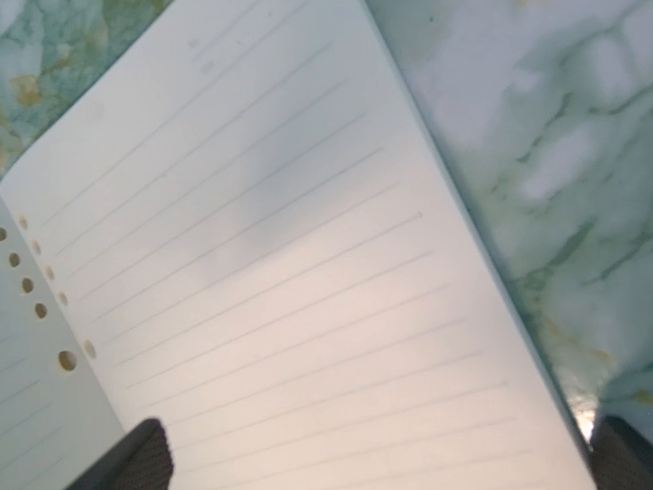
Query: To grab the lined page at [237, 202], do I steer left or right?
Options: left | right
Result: left
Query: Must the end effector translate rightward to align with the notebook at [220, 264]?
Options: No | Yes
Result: No
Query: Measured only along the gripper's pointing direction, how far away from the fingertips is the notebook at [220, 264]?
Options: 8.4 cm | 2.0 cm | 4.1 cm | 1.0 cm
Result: 4.1 cm
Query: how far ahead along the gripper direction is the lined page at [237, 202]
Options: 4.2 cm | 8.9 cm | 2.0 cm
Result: 4.2 cm
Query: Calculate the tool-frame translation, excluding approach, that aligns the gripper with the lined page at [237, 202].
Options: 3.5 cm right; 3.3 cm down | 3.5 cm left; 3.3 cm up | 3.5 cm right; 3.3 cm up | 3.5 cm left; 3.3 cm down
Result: 3.5 cm left; 3.3 cm up
